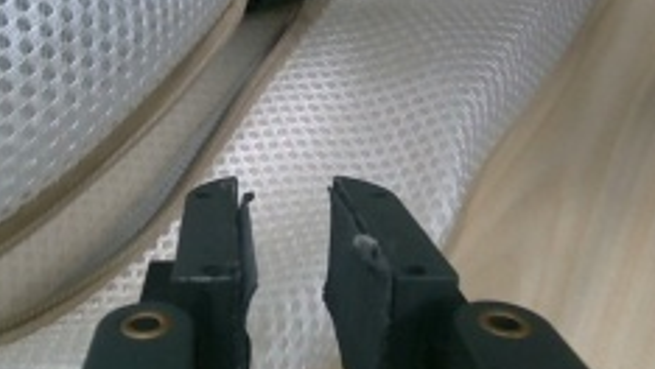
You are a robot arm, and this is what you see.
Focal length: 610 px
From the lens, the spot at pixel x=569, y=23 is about 222 millimeters away.
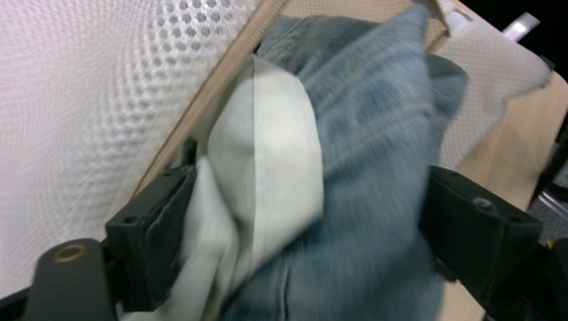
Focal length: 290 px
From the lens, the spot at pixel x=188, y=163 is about 96 millimeters away.
